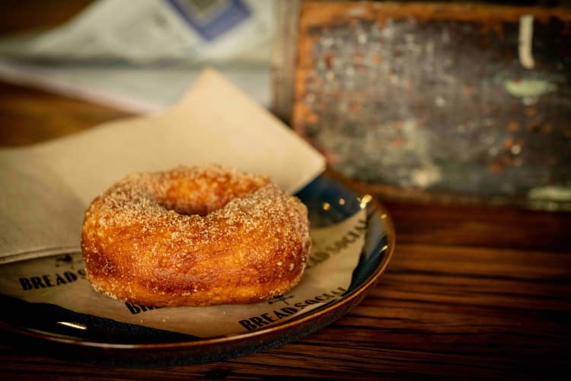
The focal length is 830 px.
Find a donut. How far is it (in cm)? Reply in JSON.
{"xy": [196, 238], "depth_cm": 33.3}
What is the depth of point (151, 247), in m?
0.33
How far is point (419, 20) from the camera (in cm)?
43.1
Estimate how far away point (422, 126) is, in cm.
44.9
